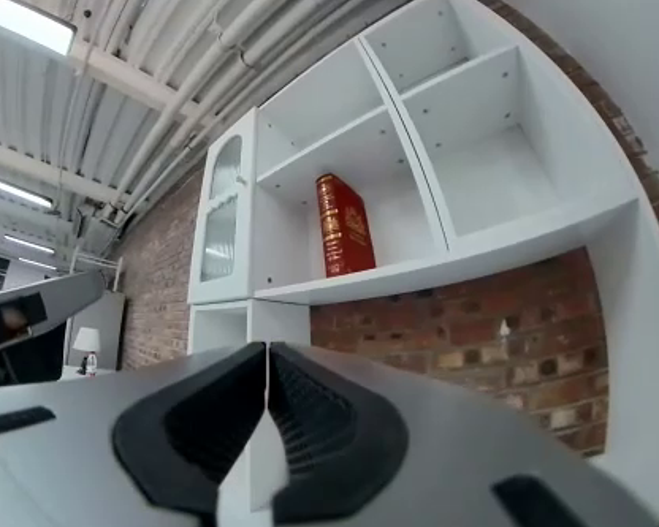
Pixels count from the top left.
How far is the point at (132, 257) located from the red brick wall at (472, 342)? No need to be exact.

310 cm

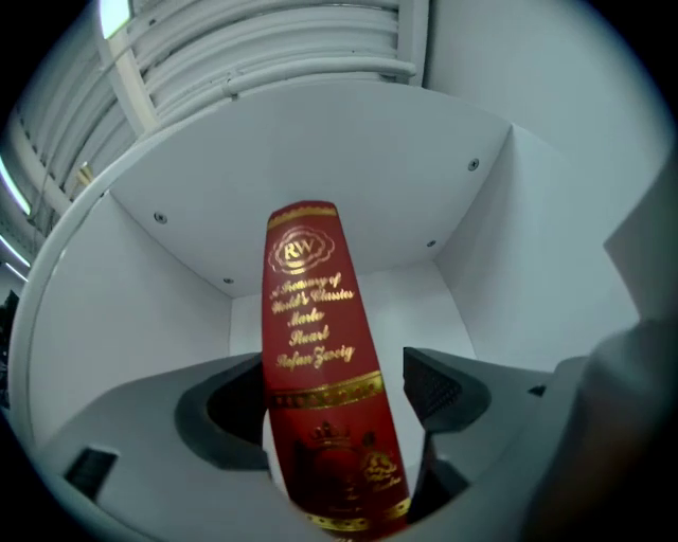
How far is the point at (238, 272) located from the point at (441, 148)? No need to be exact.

25 cm

